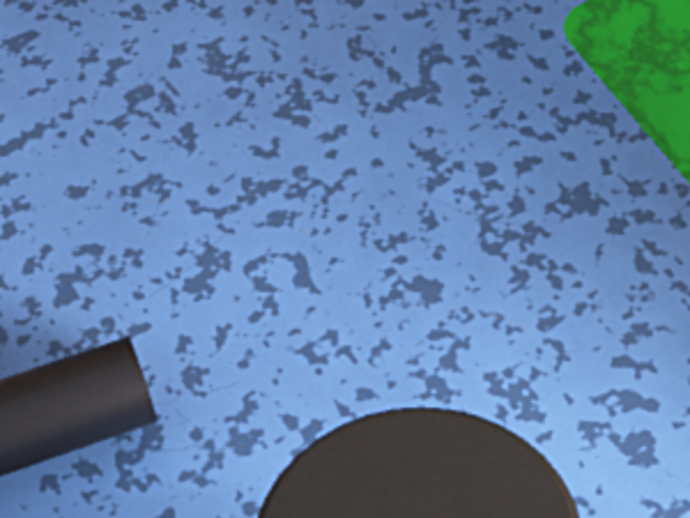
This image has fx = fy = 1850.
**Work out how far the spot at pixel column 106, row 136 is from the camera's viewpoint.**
62.4 centimetres

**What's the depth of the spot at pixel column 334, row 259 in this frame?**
58.6 centimetres

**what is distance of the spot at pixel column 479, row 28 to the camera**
64.4 centimetres

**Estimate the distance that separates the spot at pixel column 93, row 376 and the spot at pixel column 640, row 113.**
20.6 centimetres

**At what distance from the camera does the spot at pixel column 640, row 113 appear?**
61.5 centimetres

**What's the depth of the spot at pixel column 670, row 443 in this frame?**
53.7 centimetres

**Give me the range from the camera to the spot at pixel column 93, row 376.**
53.3 centimetres

